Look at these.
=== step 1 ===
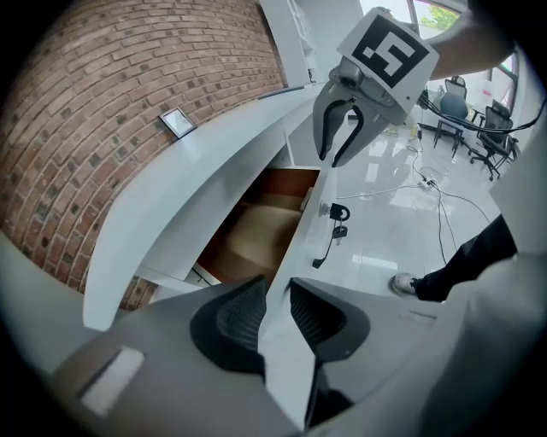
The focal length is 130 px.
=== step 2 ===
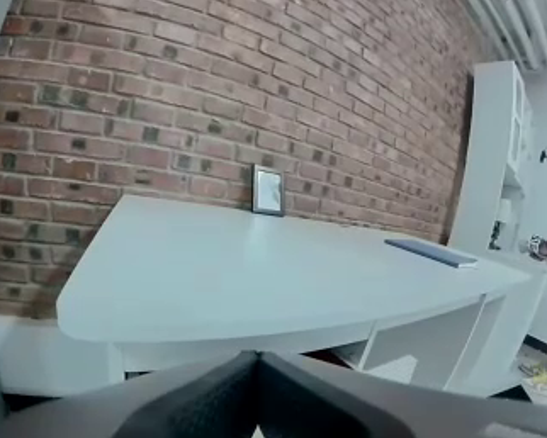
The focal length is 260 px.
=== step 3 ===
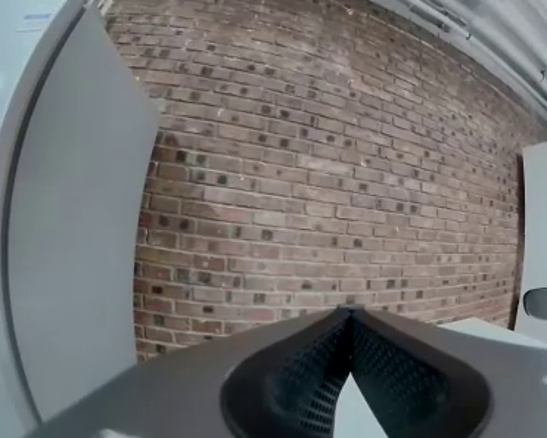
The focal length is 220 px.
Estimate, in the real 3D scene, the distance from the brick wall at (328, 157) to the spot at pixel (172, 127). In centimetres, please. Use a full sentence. distance from the brick wall at (328, 157) to the spot at pixel (172, 127) is roughly 57.0 centimeters
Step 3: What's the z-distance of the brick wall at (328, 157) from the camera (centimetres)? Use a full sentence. The range from the camera to the brick wall at (328, 157) is 80.0 centimeters.
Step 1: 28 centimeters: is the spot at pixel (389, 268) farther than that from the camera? yep
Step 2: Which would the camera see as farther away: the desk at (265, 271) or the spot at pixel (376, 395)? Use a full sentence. As for the desk at (265, 271) and the spot at pixel (376, 395), the farther away is the desk at (265, 271).
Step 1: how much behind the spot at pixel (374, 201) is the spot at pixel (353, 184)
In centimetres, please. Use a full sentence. The spot at pixel (353, 184) sits deeper in the scene than the spot at pixel (374, 201), by 13.7 centimeters.
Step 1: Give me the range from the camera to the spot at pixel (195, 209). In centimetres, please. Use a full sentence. The camera sees the spot at pixel (195, 209) at a depth of 12.0 centimeters.
